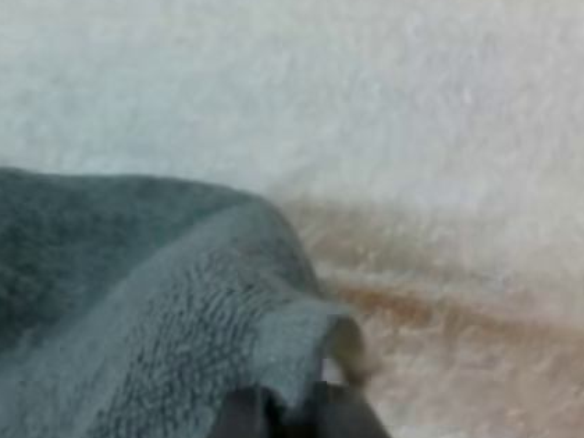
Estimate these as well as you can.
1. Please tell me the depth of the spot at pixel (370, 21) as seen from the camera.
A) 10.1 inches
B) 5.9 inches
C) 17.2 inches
C
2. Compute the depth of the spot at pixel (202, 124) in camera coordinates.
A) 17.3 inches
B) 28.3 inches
A
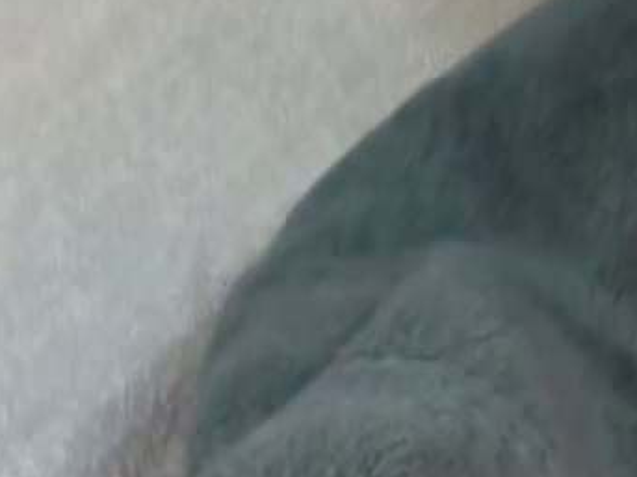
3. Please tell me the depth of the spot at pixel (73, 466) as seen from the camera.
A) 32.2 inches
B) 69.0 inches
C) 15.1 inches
C
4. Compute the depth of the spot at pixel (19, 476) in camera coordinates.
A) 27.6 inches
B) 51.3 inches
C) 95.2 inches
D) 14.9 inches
D
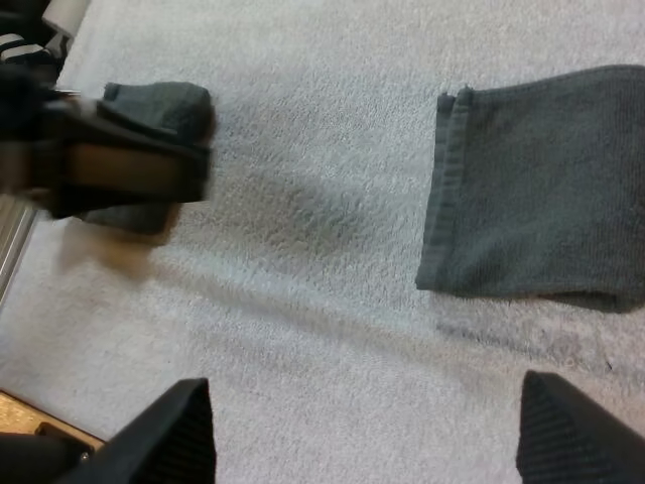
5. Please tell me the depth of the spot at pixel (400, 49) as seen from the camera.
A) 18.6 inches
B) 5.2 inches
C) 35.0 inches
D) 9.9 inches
A
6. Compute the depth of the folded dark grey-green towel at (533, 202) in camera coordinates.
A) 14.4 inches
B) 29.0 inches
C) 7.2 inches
A
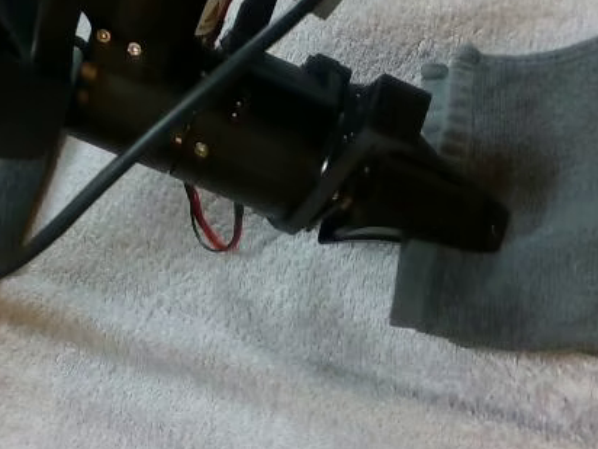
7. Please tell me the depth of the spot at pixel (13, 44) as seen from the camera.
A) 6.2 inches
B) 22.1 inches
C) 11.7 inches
C
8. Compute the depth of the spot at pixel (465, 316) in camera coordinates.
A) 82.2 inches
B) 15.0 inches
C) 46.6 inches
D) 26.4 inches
B
